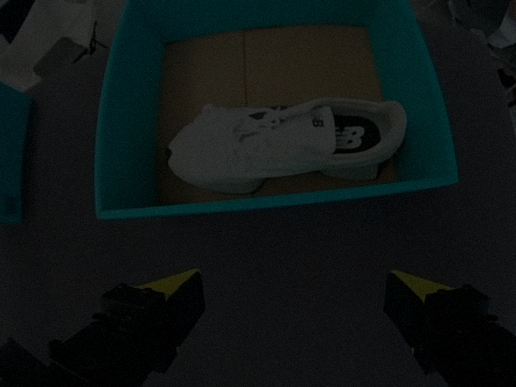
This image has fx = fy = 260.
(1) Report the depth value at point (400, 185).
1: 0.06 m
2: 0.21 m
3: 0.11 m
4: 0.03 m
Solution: 2
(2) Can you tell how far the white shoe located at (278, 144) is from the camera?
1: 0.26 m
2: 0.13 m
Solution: 1
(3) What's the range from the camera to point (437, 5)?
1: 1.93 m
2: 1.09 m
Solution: 2
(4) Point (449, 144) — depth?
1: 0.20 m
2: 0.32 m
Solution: 1
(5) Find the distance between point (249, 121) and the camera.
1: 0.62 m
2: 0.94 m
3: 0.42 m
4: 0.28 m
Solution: 4
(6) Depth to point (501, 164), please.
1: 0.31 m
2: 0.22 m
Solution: 1
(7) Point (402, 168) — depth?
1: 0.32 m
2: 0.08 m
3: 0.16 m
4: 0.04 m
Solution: 1
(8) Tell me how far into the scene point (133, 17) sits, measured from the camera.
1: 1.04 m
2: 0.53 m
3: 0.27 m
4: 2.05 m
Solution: 3
